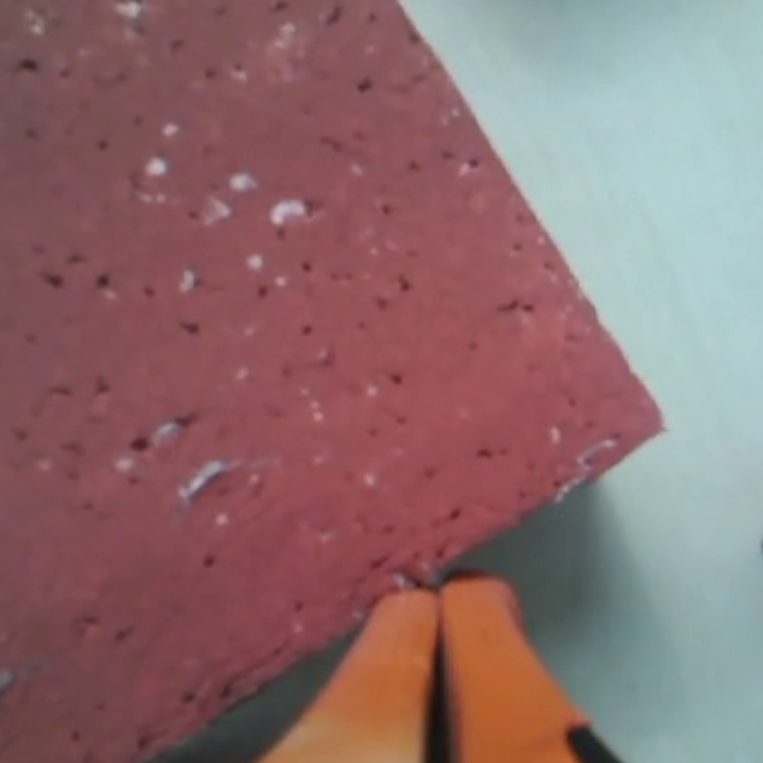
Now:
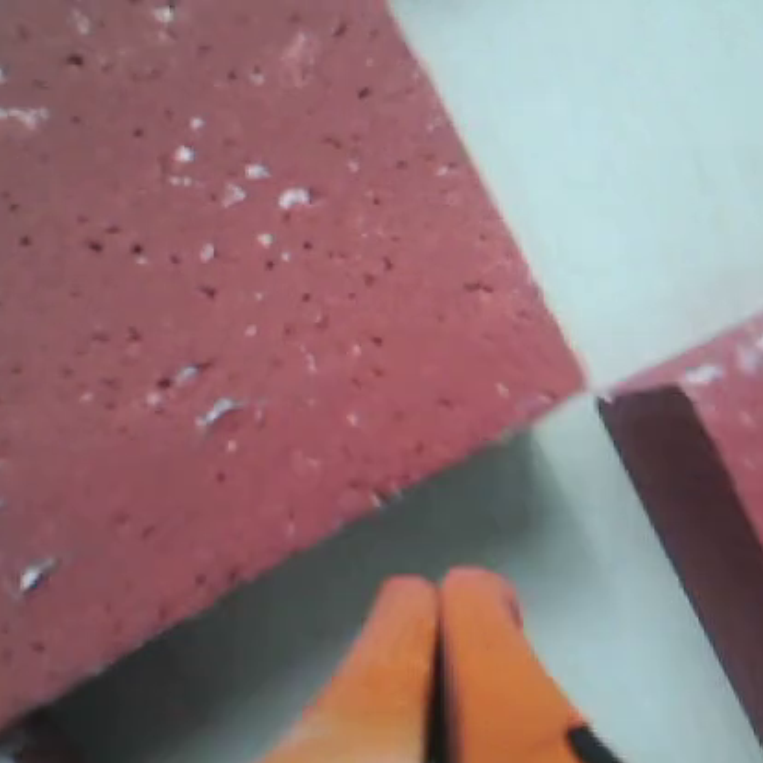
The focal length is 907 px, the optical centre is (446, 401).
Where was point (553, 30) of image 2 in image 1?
[717, 107]
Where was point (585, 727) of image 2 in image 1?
on the gripper
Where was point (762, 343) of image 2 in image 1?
out of view
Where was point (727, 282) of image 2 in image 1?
out of view
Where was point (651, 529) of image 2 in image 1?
out of view
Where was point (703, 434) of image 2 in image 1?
out of view
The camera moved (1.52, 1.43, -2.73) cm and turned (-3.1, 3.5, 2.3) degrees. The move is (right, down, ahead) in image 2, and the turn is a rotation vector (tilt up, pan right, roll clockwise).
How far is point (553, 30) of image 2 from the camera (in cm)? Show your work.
Match in image 1: (717, 107)
Lens distortion: small
Without the rotation = (717, 107) rotated by (3.1, -3.5, -2.3) degrees = (649, 47)
Shift in x = 649 - 553 = 96 px
Pixels from centre = 649 - 446 = 203 px
Depth = (focal length * move right - pixels from centre * move ahead) / shift = (907 * 1.52 - 203 * (-2.73)) / 96 = (1378.64 - (-554.19)) / 96 = 1932.83 / 96 = 20.1 cm
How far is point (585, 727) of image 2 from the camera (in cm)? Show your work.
Match in image 1: it moves with the camera, so can't triangulate
Depth ~ 8.2 cm
